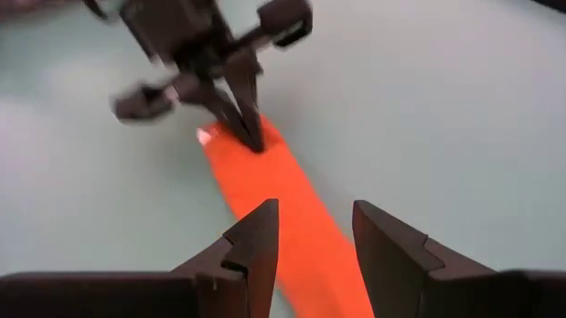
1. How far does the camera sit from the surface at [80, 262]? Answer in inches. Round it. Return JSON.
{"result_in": 11}
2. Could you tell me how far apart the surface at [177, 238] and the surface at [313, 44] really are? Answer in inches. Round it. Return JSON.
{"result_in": 13}
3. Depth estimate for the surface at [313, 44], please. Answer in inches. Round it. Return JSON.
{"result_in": 17}
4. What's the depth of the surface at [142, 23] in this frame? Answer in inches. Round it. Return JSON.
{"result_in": 9}
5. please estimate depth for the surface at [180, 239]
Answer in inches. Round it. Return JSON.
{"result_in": 11}
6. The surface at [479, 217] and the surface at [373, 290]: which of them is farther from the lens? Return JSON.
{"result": "surface at [479, 217]"}
